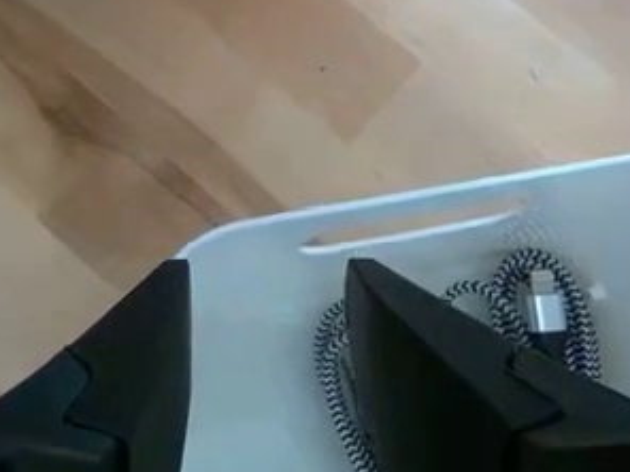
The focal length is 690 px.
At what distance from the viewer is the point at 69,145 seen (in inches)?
8.60

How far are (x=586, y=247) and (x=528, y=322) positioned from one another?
2.6 centimetres

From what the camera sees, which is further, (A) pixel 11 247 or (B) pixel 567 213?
(A) pixel 11 247

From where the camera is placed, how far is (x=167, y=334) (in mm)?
80

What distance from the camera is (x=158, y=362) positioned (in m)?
0.073

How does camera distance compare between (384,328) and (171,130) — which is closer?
(384,328)

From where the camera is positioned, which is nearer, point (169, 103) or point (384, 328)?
point (384, 328)

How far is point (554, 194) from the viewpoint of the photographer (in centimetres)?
17.1

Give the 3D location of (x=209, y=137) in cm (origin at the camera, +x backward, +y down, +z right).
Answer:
(-22.8, -3.3, -3.6)

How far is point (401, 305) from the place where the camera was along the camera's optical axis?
94 millimetres

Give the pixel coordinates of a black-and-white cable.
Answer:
(509, 311)

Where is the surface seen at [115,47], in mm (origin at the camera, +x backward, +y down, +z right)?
(-230, -65, -69)

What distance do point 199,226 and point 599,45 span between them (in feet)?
0.529

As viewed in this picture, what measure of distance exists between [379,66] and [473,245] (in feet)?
0.271

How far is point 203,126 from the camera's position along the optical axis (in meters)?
0.229

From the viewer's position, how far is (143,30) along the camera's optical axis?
0.233 meters

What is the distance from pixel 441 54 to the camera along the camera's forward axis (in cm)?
25.1

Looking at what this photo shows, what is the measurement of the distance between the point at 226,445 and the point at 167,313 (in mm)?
130
